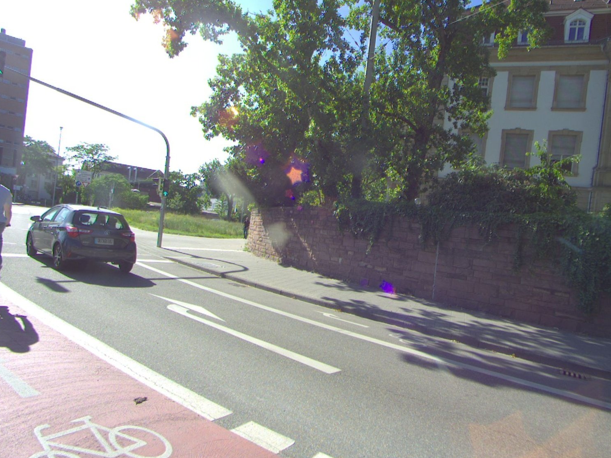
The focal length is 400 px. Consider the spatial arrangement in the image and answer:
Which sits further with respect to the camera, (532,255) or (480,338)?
(532,255)

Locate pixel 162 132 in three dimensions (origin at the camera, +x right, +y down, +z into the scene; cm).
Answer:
(-657, -424, 1903)

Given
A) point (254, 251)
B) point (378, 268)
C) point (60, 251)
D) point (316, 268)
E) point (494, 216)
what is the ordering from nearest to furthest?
point (60, 251) → point (494, 216) → point (378, 268) → point (316, 268) → point (254, 251)

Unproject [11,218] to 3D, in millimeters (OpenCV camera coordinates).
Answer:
(-4512, -145, 6435)

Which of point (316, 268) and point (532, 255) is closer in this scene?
point (532, 255)

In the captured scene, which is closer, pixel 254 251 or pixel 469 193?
pixel 469 193

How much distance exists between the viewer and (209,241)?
2787 centimetres

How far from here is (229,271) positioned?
42.8 feet

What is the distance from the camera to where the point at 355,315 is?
892 centimetres

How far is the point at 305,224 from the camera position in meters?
15.9

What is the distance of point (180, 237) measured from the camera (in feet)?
92.2

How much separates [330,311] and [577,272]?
5517 mm

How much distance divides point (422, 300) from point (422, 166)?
7727 millimetres

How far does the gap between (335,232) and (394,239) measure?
2.66m

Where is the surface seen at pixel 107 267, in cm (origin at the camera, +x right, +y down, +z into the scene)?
(-537, 100, 1121)

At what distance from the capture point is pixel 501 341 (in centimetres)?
735

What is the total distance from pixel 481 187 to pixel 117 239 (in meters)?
9.35

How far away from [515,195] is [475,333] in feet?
14.2

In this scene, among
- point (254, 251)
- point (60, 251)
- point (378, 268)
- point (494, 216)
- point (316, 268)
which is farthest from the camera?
point (254, 251)

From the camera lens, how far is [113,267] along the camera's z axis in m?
11.3

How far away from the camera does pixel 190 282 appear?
1044 cm

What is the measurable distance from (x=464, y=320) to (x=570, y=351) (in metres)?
2.18

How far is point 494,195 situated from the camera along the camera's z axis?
10.7m
